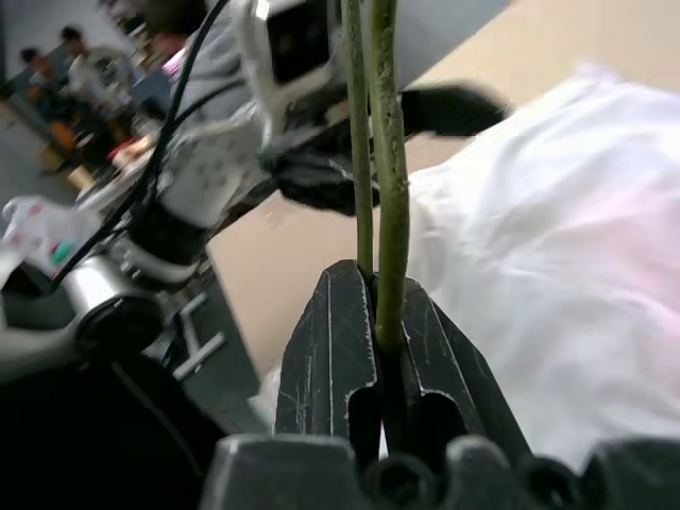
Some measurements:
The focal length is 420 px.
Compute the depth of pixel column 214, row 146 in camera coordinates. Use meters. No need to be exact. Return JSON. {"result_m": 0.28}
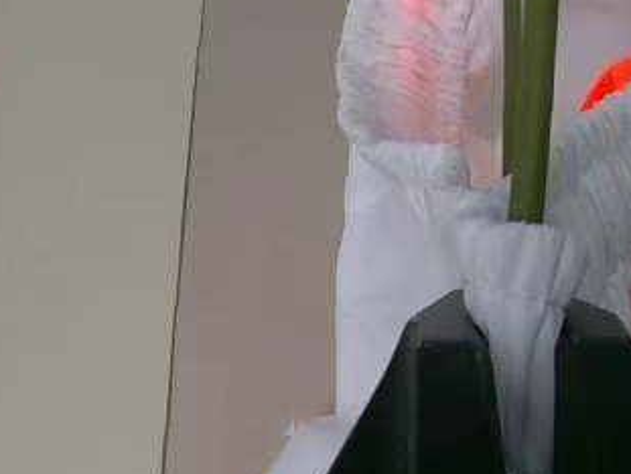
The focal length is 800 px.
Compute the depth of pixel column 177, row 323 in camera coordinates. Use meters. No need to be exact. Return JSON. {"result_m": 0.31}
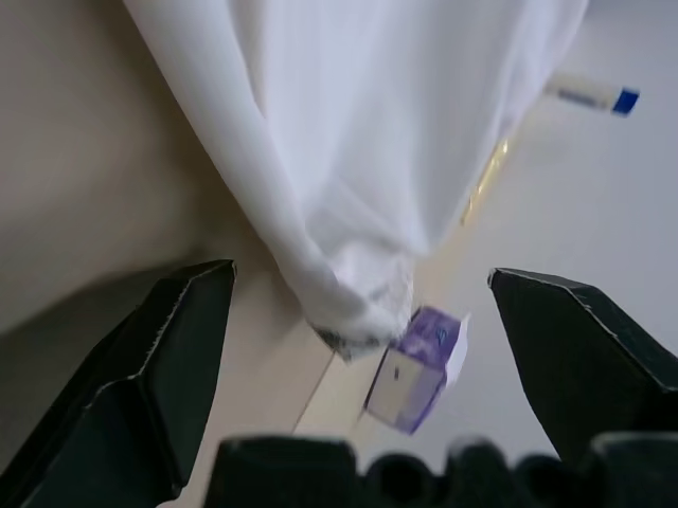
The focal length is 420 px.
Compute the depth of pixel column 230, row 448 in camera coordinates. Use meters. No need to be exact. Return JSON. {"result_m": 0.05}
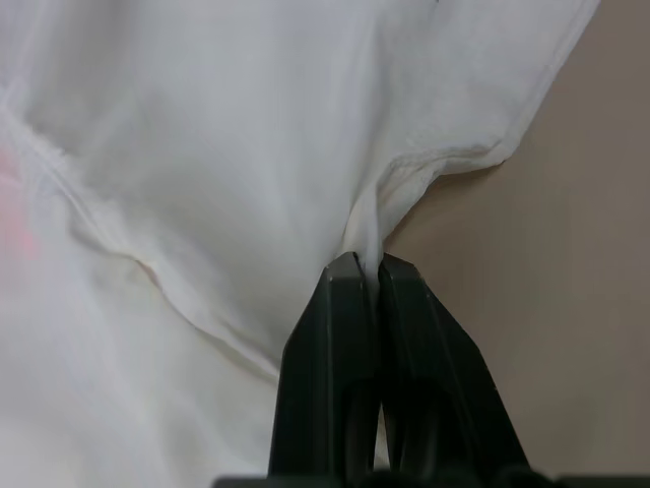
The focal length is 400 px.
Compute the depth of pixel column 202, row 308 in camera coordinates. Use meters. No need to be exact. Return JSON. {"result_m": 0.09}
